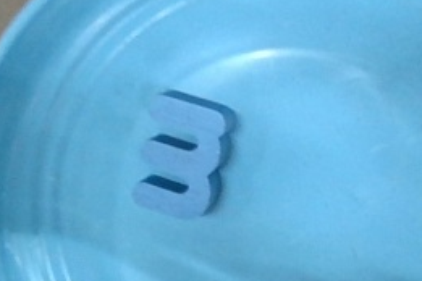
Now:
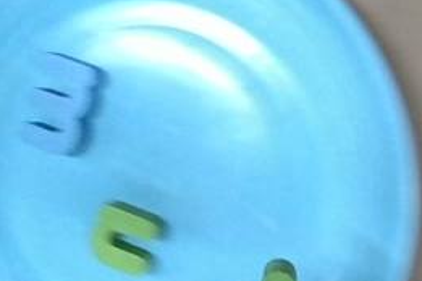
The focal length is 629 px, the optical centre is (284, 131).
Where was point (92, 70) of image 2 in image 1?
[223, 113]
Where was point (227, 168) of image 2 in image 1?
[398, 226]
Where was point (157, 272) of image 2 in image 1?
out of view
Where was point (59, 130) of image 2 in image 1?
[182, 188]
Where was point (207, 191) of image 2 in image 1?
[373, 252]
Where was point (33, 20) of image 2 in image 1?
[142, 51]
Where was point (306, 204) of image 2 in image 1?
out of view
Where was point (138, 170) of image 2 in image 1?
[284, 228]
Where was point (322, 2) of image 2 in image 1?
out of view
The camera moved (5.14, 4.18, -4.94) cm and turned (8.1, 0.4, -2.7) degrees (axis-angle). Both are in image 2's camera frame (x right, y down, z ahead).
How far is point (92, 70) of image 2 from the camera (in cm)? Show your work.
Same point in image 1: (223, 113)
Lens distortion: small
With the camera's turn undone = (223, 113) rotated by (-8.1, -0.4, 2.7) degrees = (217, 199)
Shift in y = 199 - 70 = 129 px
Pixels from centre = 199 - 131 = 68 px
Depth = (focal length · move down - pixels from centre · move ahead) / shift = (629 · 4.18 - 68 · (-4.94)) / 129 = (2629.22 - (-335.92)) / 129 = 2965.14 / 129 = 23.0 cm
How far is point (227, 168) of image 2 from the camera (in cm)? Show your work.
Same point in image 1: (398, 226)
Lens distortion: small
With the camera's turn undone = (398, 226) rotated by (-8.1, -0.4, 2.7) degrees = (390, 325)
Shift in x = 390 - 227 = 163 px
Pixels from centre = 390 - 284 = 106 px
Depth = (focal length · move right - pixels from centre · move ahead) / shift = (629 · 5.14 - 106 · (-4.94)) / 163 = (3233.06 - (-523.64)) / 163 = 3756.7 / 163 = 23.0 cm
